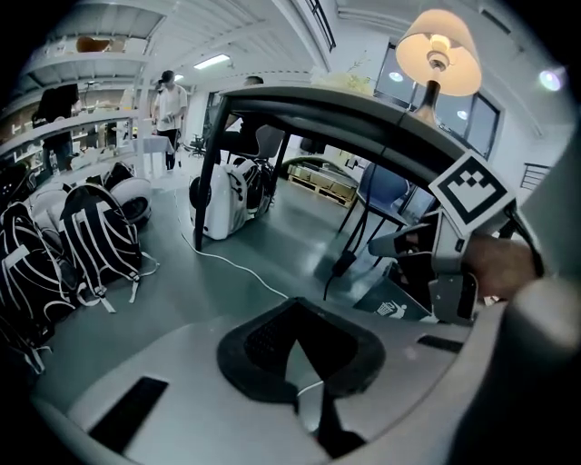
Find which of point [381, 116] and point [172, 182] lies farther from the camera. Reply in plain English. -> Between point [381, 116] and point [172, 182], the more distant from the lens is point [172, 182].
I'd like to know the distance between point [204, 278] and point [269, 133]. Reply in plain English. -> Point [204, 278] and point [269, 133] are 1.245 m apart.
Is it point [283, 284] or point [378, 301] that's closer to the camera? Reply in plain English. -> In the comparison between point [283, 284] and point [378, 301], the closer to the camera is point [378, 301].
